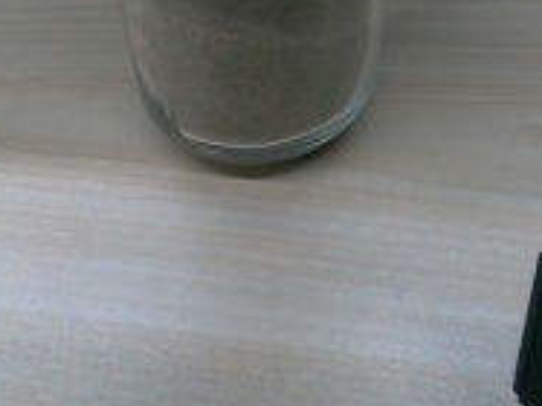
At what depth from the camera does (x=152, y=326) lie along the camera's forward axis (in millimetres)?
168

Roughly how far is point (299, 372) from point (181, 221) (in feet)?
0.192

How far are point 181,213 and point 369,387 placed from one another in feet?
0.244

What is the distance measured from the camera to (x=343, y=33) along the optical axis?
177 mm

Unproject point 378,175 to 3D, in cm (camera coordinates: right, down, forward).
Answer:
(3.1, -0.8, 20.3)

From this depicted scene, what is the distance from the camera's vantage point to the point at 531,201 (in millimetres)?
196

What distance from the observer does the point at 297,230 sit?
18.9 cm

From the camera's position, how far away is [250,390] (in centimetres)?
15.8

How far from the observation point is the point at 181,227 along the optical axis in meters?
0.190

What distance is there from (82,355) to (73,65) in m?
0.125

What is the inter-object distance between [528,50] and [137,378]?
0.175 meters

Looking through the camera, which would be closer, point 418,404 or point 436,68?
point 418,404

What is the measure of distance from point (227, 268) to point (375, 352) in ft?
0.149

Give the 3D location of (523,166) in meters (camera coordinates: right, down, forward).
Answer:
(0.073, -0.010, 0.205)

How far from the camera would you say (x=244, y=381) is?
0.159m

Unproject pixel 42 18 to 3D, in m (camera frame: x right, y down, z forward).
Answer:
(-0.097, -0.079, 0.258)

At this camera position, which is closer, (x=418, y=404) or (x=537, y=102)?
(x=418, y=404)

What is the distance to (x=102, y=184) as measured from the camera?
0.200 meters

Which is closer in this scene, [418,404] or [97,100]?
[418,404]

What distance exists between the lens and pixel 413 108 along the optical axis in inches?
8.72

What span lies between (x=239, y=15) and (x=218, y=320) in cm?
8.0
